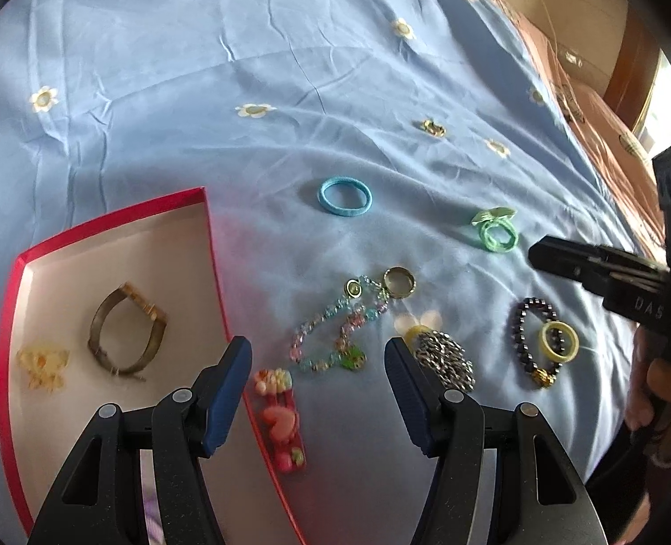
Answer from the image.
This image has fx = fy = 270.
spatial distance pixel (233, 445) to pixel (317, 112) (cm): 33
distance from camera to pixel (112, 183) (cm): 20
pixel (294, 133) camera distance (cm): 26
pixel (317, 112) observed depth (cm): 28
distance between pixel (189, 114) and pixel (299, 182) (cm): 20
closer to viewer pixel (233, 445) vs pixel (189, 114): pixel (233, 445)
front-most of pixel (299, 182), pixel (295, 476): pixel (295, 476)
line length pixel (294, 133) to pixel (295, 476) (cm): 29
